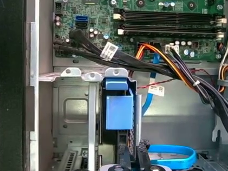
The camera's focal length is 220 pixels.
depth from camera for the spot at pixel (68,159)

The depth is 11.4 inches.

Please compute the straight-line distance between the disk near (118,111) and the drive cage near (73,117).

About 6.6 inches apart.

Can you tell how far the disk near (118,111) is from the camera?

6.6 inches or so.

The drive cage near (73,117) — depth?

The camera is 12.6 inches from the drive cage near (73,117).

